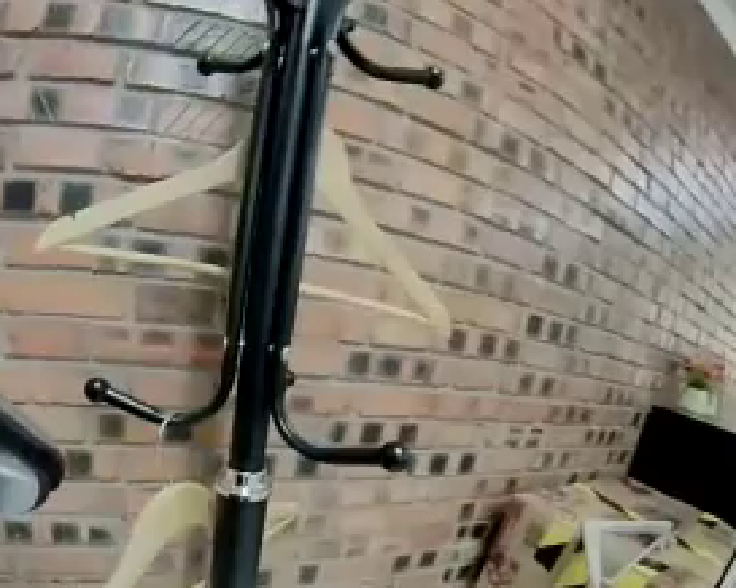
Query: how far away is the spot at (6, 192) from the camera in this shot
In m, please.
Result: 0.397
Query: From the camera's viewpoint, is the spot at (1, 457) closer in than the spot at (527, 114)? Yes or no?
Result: yes
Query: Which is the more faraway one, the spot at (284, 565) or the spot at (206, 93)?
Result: spot at (284, 565)
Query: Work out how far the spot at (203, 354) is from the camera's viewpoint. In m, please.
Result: 0.528
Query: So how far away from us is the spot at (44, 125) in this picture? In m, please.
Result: 0.417
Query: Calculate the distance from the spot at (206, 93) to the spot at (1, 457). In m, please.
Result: 0.516
